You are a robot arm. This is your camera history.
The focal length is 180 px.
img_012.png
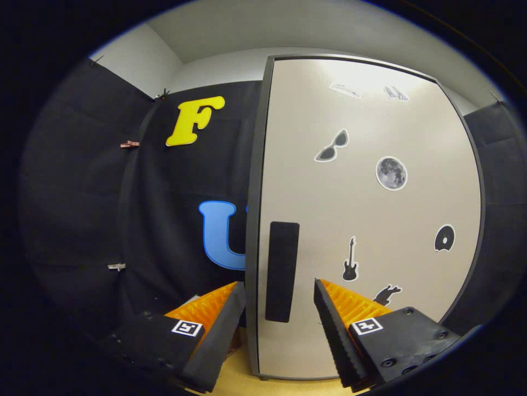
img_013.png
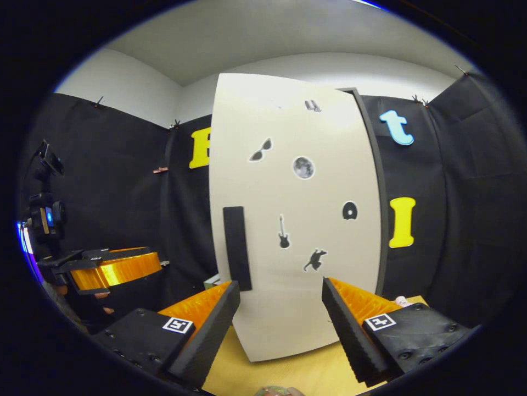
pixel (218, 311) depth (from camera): 0.090 m.
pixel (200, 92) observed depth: 1.221 m.
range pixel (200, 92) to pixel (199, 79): 0.266 m.
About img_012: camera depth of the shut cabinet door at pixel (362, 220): 0.173 m.
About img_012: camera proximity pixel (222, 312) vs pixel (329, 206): Pixel (222, 312).
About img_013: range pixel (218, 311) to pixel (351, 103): 0.499 m.
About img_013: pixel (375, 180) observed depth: 0.325 m.
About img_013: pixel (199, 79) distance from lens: 1.260 m.
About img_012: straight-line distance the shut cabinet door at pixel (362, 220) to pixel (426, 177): 0.116 m.
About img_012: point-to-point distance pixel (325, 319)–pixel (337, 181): 0.159 m.
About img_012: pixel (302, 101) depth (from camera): 0.214 m.
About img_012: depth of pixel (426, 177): 0.153 m.
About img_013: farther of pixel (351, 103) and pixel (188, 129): Pixel (188, 129).
